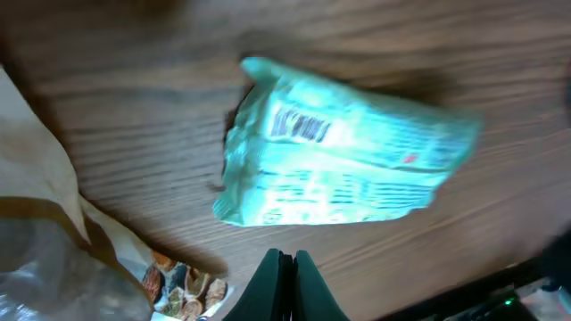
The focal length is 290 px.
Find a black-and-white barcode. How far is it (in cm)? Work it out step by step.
Location: (294, 125)
Edge pixels: (274, 121), (328, 129)
Size in pixels = sqrt((328 - 274)**2 + (129 - 121)**2) = 55 px
Actual size ~ 2.2 cm
Distance = focal length * actual size / size in pixels = 290 * 2.2 / 55 = 11.6 cm
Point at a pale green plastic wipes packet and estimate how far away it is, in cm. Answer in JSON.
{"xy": [343, 152], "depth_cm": 12.7}
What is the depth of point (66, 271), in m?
0.102
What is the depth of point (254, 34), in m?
0.105
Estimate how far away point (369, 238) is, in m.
0.231
